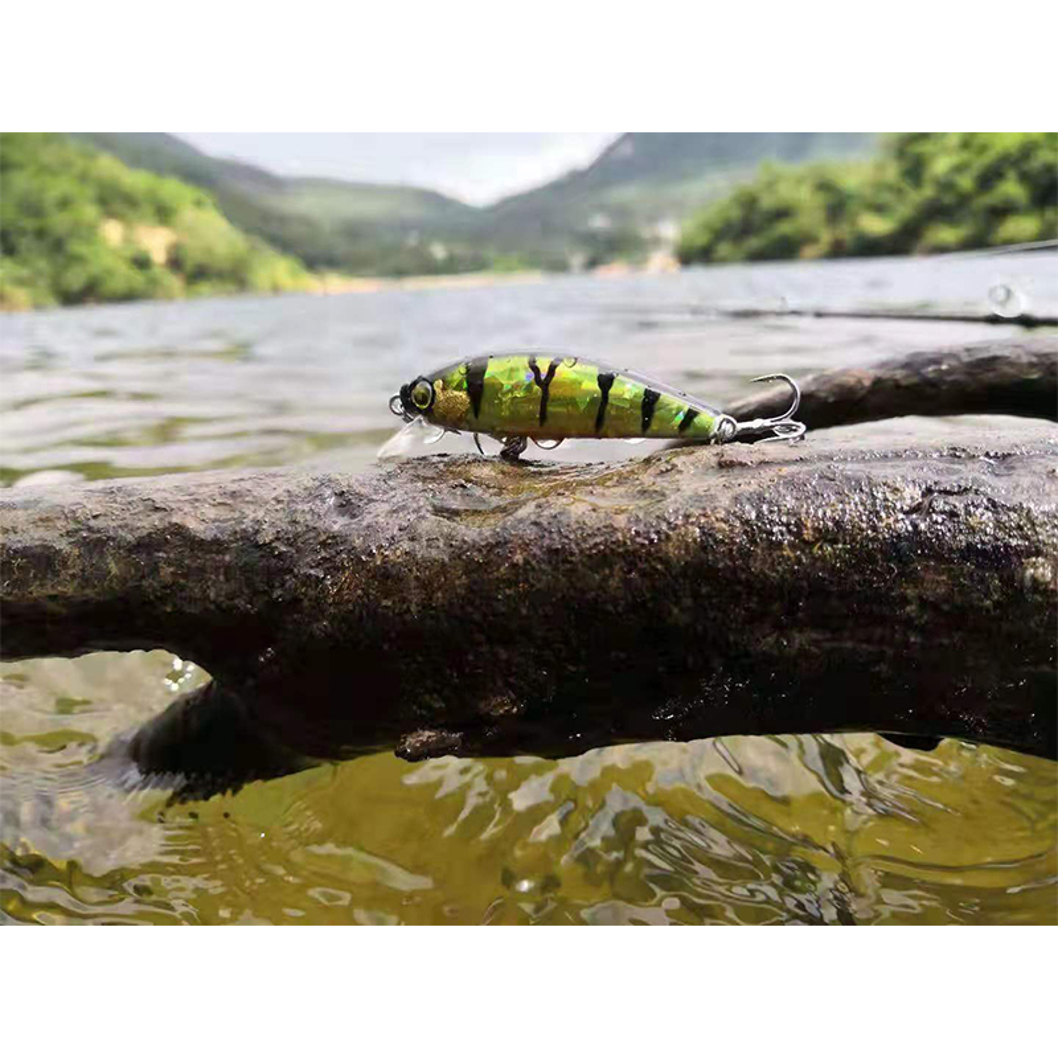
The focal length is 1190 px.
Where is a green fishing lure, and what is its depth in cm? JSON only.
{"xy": [568, 405], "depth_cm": 22.5}
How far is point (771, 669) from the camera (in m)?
0.205
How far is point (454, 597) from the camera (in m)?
0.209
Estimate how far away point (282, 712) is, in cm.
22.4
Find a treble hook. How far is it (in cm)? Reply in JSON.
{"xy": [778, 421], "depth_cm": 23.3}
